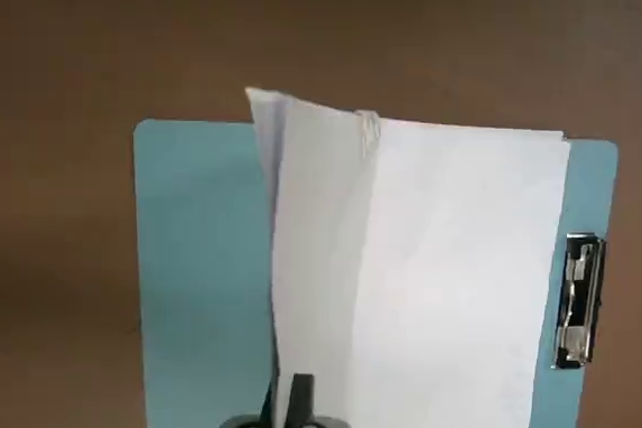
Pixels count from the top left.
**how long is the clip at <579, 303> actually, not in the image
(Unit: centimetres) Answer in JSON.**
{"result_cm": 9.9}

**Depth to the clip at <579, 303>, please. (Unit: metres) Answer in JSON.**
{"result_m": 0.303}

